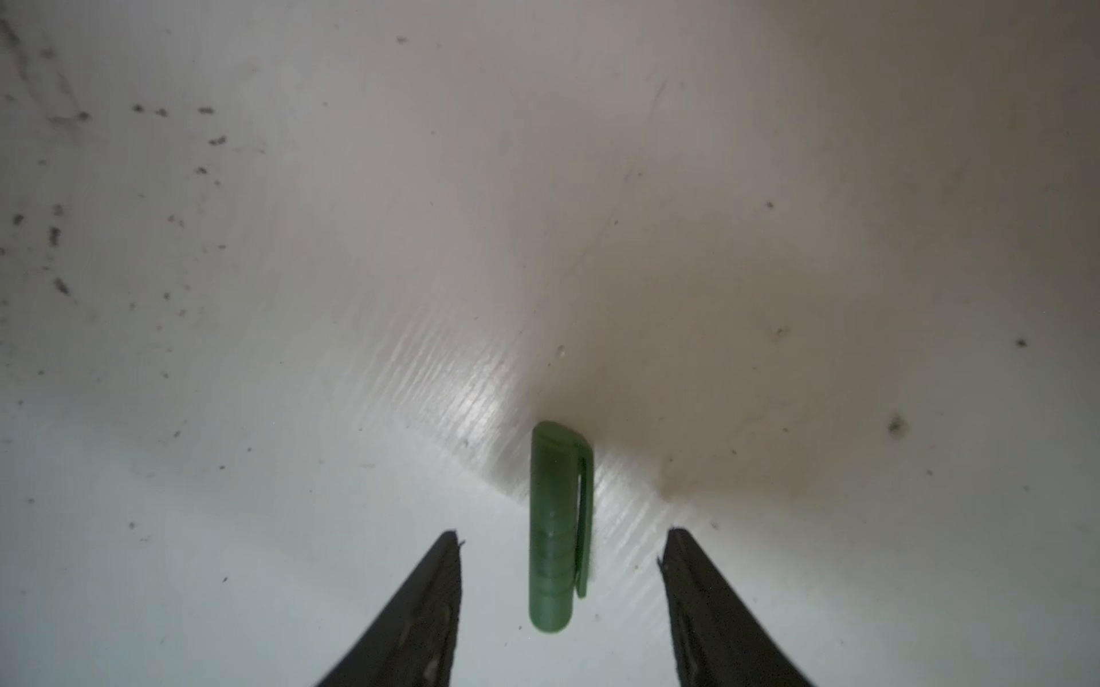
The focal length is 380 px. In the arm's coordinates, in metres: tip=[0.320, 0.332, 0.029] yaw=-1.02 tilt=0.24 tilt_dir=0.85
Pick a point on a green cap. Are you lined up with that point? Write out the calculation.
Green cap: at (552, 522)
Spot straight below the gripper: (561, 524)
Offset right in the picture: about -0.003 m
Offset up in the picture: about 0.001 m
Picture right, in the arm's axes = (cos(yaw), sin(yaw)) = (cos(-1.02), sin(-1.02)) = (0.523, -0.852)
Picture up, in the arm's axes = (-sin(yaw), cos(yaw)) = (0.852, 0.523)
Move = offset right * picture right + offset up * picture up = -0.003 * (0.523, -0.852) + 0.001 * (0.852, 0.523) = (-0.001, 0.003) m
New position = tip + move = (0.320, 0.332) + (-0.001, 0.003) = (0.319, 0.335) m
Length of the move = sqrt((-0.001)^2 + 0.003^2) = 0.003 m
Lined up (within 0.02 m)? 0.003 < 0.02, so yes
